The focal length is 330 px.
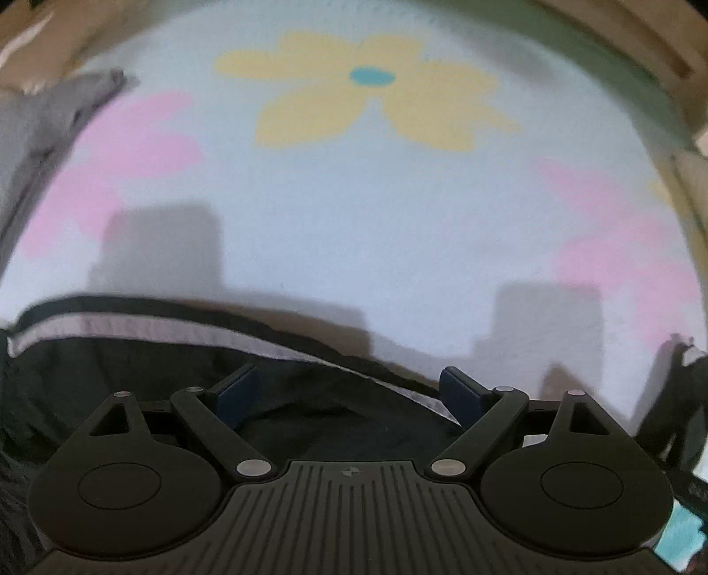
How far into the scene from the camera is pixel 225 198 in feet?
0.664

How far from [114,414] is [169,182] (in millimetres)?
186

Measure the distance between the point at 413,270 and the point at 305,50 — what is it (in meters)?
0.266

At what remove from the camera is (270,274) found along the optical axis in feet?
0.619

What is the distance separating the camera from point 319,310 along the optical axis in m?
0.185

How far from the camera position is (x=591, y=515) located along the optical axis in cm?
3.7

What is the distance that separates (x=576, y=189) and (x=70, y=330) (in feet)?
1.366

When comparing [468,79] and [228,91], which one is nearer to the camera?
[228,91]

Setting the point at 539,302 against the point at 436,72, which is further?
the point at 436,72

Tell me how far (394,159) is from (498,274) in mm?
112

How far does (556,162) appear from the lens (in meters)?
0.254

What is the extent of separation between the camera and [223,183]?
20.6cm

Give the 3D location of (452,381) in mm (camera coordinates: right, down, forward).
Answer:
(41, 34, 127)

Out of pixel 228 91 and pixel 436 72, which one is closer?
pixel 228 91

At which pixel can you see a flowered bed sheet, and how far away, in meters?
(363, 212), 0.209 meters

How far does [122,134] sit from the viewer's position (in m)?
0.215

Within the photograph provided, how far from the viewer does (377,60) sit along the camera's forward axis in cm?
27.3

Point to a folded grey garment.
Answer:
[49, 120]

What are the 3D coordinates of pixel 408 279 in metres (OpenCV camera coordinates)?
(0.034, -0.011, 0.197)
